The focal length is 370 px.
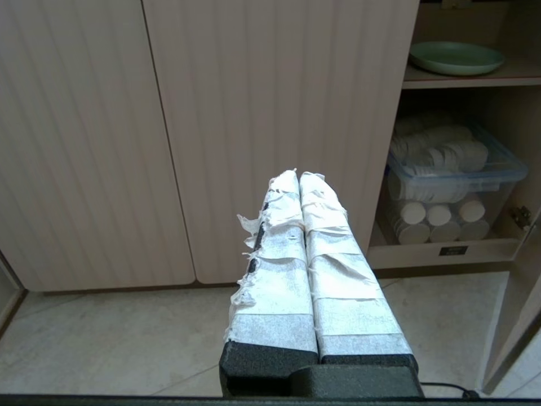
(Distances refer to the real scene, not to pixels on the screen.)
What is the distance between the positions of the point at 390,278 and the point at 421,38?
658mm

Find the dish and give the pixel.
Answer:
[456, 58]

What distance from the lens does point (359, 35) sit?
59.2 cm

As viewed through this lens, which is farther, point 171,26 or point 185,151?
point 185,151

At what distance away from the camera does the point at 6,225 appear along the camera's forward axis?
779 mm

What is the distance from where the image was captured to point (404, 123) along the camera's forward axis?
1.09m

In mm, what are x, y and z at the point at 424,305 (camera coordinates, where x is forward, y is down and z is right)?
(938, 263, 393)

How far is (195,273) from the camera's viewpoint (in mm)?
908

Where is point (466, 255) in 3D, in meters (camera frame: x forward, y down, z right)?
(0.962, 0.138, 0.515)

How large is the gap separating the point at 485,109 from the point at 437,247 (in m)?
0.44

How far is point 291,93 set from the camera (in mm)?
643

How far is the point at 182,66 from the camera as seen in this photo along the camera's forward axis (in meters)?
0.60

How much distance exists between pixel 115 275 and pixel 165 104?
0.48 m

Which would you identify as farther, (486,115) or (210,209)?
(486,115)

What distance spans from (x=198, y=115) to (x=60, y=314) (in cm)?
65.4

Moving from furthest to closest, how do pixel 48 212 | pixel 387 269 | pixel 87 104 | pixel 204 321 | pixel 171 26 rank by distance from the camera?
pixel 387 269 > pixel 204 321 > pixel 48 212 > pixel 87 104 > pixel 171 26

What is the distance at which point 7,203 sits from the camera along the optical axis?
0.74 m

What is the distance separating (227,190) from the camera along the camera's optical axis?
76.0 centimetres
